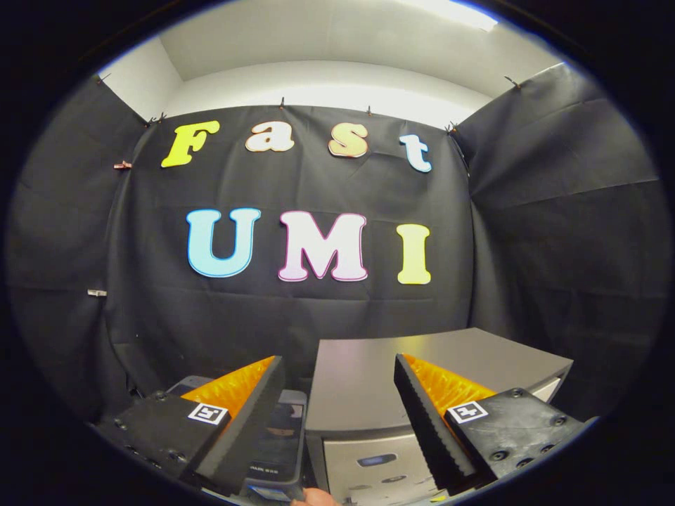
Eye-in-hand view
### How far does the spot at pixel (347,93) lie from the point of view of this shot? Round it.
It's roughly 98 centimetres from the lens.

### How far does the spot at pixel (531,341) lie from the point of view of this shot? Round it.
It's roughly 60 centimetres from the lens.

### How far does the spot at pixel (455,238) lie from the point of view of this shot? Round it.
It's roughly 89 centimetres from the lens.

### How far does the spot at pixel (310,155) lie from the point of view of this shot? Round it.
It's roughly 86 centimetres from the lens.

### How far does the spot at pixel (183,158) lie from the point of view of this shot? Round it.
It's roughly 77 centimetres from the lens.

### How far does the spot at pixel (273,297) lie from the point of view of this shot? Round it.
It's roughly 72 centimetres from the lens.

